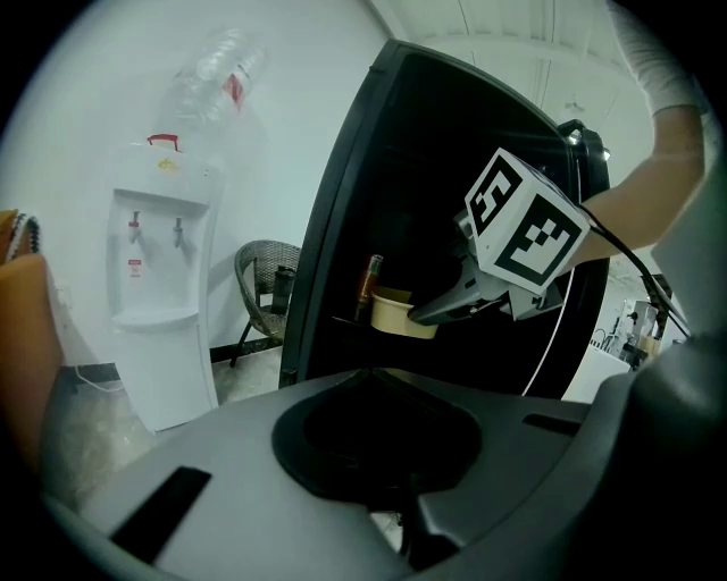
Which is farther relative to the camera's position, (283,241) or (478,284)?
(283,241)

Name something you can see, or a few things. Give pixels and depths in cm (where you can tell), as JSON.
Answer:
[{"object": "wicker chair", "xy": [262, 284], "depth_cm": 74.6}, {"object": "white water dispenser", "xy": [158, 284]}, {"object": "black mini fridge", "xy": [374, 158]}]

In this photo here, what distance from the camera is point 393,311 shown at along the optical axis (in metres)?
0.22

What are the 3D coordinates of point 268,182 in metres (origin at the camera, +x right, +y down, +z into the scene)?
(-0.446, -0.496, 0.667)

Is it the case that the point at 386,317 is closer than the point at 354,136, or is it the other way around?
the point at 354,136

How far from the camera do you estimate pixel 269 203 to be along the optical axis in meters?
0.72

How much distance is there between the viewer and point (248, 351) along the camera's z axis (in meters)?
0.86

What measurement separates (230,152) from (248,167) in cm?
10.2

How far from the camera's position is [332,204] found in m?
0.16

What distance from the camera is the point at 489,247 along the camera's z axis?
0.10 meters

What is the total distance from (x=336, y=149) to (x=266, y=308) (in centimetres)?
79.3

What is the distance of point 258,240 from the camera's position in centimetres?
71.9

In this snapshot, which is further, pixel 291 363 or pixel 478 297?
pixel 291 363

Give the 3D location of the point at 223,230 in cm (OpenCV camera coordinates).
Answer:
(-60.0, -24.4, 59.1)

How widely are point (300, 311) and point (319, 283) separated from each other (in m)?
0.04

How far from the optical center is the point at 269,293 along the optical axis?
0.78 metres

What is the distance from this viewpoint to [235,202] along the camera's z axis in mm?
587

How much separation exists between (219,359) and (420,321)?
105.3 cm
